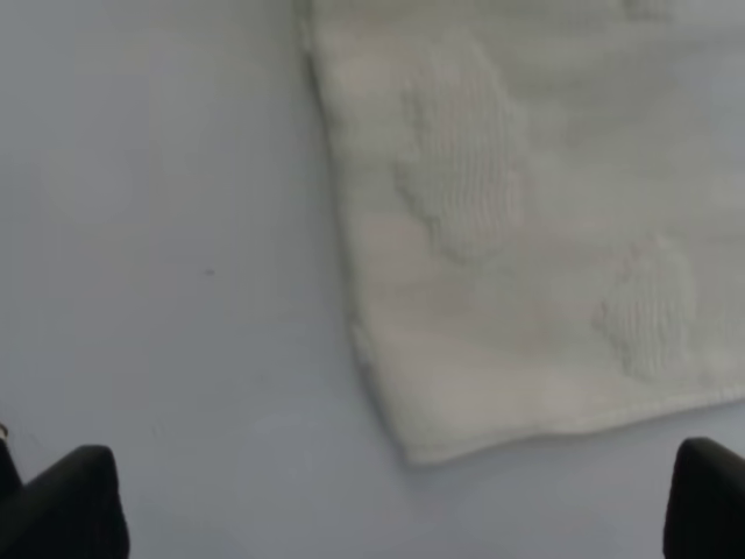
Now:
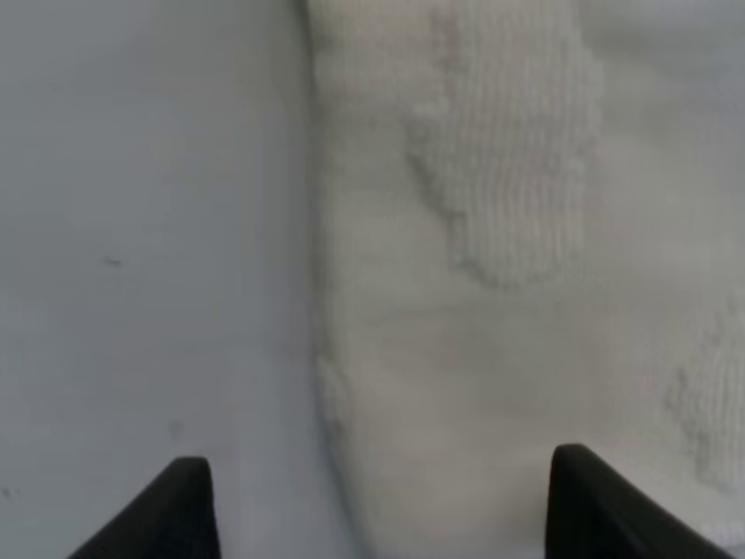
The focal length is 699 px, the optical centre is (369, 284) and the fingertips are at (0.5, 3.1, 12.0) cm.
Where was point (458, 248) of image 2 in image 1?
[436, 240]
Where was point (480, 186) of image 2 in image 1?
[447, 199]
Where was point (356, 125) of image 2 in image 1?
[360, 172]
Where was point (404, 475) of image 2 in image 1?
[418, 391]
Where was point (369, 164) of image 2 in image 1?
[371, 195]
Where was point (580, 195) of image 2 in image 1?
[517, 195]
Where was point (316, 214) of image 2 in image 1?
[339, 230]
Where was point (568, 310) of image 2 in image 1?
[516, 271]
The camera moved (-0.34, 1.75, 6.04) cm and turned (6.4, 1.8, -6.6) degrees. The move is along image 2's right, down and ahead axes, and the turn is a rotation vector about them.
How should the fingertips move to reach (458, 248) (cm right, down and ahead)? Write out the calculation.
Match in image 1: (436, 240)
Lens distortion: small
Without the rotation = (436, 240) rotated by (-6.4, -1.8, 6.6) degrees = (414, 325)
Disparity in y = 325 - 248 = 77 px
Pixels from centre = 325 - 284 = 41 px
Depth = (focal length * move down - pixels from centre * move ahead) / disparity = (699 * 1.75 - 41 * 6.04) / 77 = (1223.25 - 247.64) / 77 = 975.61 / 77 = 12.7 cm
Right of the camera = (x - centre x) * depth / focal length = (458 - 369) * 12.7 / 699 = 1.6 cm
Down from the camera = (y - centre y) * depth / focal length = (248 - 284) * 12.7 / 699 = -0.7 cm
From the fingertips = (right, down, depth) - fingertips = (1.6, -0.7, 12.7) - (0.5, 3.1, 12.0) = (1.1, -3.8, 0.7) cm
Would the fingertips close on that exact spot? no
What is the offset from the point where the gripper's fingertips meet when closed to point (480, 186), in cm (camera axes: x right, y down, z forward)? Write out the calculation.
Match in image 1: (447, 199)
Lens distortion: small
Without the rotation = (447, 199) rotated by (-6.4, -1.8, 6.6) degrees = (429, 286)
Disparity in y = 286 - 186 = 100 px
Pixels from centre = 286 - 284 = 2 px
Depth = (focal length * move down - pixels from centre * move ahead) / disparity = (699 * 1.75 - 2 * 6.04) / 100 = (1223.25 - 12.08) / 100 = 1211.17 / 100 = 12.1 cm
Right of the camera = (x - centre x) * depth / focal length = (480 - 369) * 12.1 / 699 = 1.9 cm
Down from the camera = (y - centre y) * depth / focal length = (186 - 284) * 12.1 / 699 = -1.7 cm
From the fingertips = (right, down, depth) - fingertips = (1.9, -1.7, 12.1) - (0.5, 3.1, 12.0) = (1.4, -4.8, 0.1) cm
Would the fingertips close on that exact spot? no
